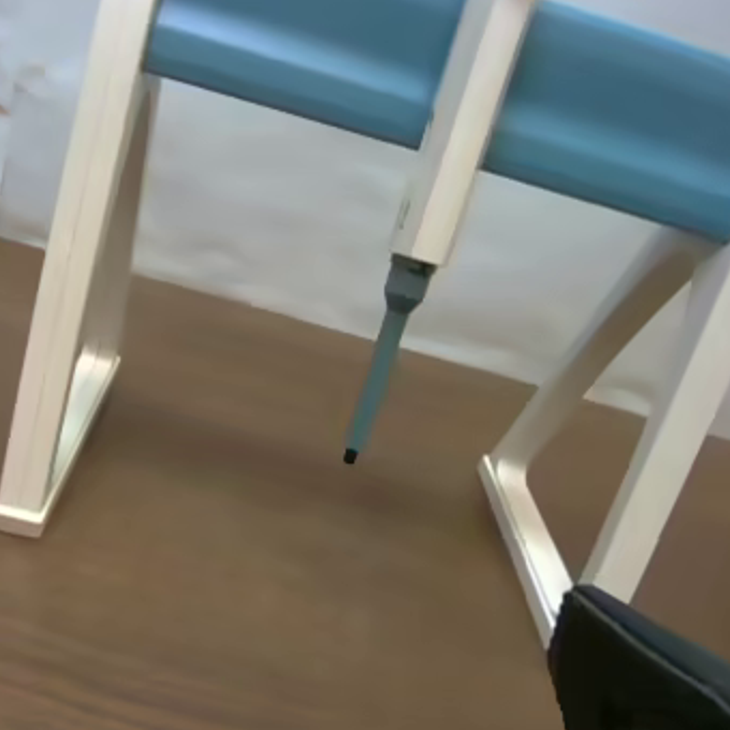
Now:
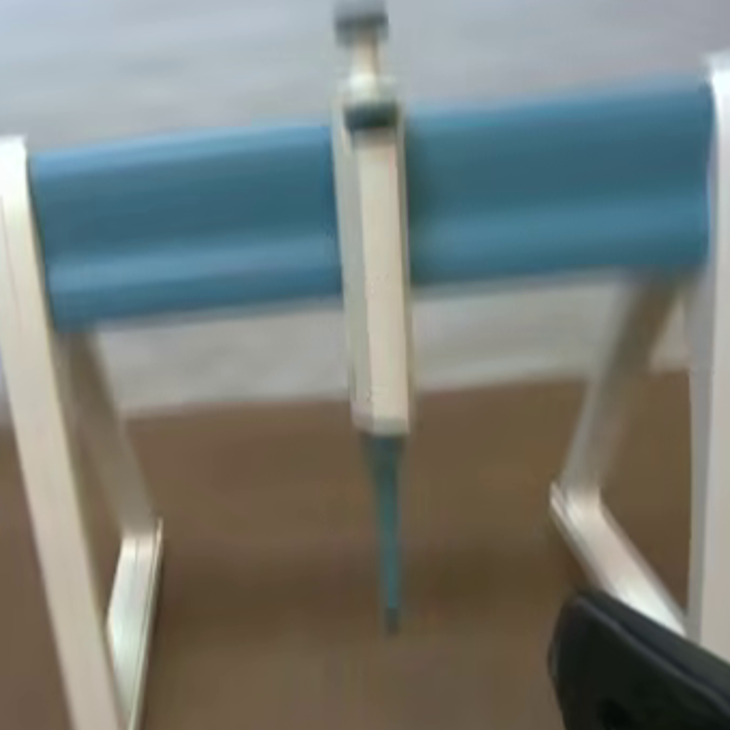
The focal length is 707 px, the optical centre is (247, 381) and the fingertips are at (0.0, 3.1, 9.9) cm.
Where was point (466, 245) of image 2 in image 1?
[544, 137]
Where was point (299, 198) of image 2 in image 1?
[417, 36]
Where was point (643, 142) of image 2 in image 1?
[723, 112]
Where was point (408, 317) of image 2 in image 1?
[475, 175]
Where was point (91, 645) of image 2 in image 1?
[53, 400]
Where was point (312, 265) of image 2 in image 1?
[406, 96]
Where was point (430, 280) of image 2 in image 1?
[497, 161]
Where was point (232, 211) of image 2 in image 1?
[354, 19]
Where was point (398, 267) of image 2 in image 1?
[487, 120]
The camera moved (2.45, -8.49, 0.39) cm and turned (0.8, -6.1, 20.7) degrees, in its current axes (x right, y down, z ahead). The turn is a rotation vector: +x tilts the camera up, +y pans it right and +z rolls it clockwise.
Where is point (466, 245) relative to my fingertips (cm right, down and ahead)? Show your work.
Same point in image 1: (544, 137)
Lens distortion: small
With the camera's turn undone = (544, 137) rotated by (-0.8, 6.1, -20.7) degrees = (523, 31)
Disparity in y = 31 − 245 = -214 px
Pixels from centre = 31 − 381 = -350 px
Depth = (focal length × move down − pixels from centre × move ahead) ÷ disparity = (707 × (-8.49) − (-350) × 0.39) ÷ (-214) = (-6002.43 − (-136.5)) ÷ (-214) = -5865.93 ÷ (-214) = 27.4 cm
Right of the camera = (x − centre x) × depth ÷ focal length = (466 − 247) × 27.4 ÷ 707 = 8.5 cm
Down from the camera = (y − centre y) × depth ÷ focal length = (245 − 381) × 27.4 ÷ 707 = -5.3 cm
Offset = (right, down, depth) − fingertips = (8.5, -5.3, 27.4) − (0.0, 3.1, 9.9) = (8.5, -8.4, 17.5) cm
Between the fingers? no
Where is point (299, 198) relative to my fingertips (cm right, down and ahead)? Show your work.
Same point in image 1: (417, 36)
Lens distortion: small
With the camera's turn undone = (417, 36) rotated by (-0.8, 6.1, -20.7) degrees = (360, -11)
Disparity in y = -11 − 198 = -209 px
Pixels from centre = -11 − 381 = -392 px
Depth = (focal length × move down − pixels from centre × move ahead) ÷ disparity = (707 × (-8.49) − (-392) × 0.39) ÷ (-209) = (-6002.43 − (-152.88)) ÷ (-209) = -5849.55 ÷ (-209) = 28.0 cm
Right of the camera = (x − centre x) × depth ÷ focal length = (299 − 247) × 28.0 ÷ 707 = 2.1 cm
Down from the camera = (y − centre y) × depth ÷ focal length = (198 − 381) × 28.0 ÷ 707 = -7.2 cm
Offset = (right, down, depth) − fingertips = (2.1, -7.2, 28.0) − (0.0, 3.1, 9.9) = (2.1, -10.3, 18.1) cm
Between the fingers? no
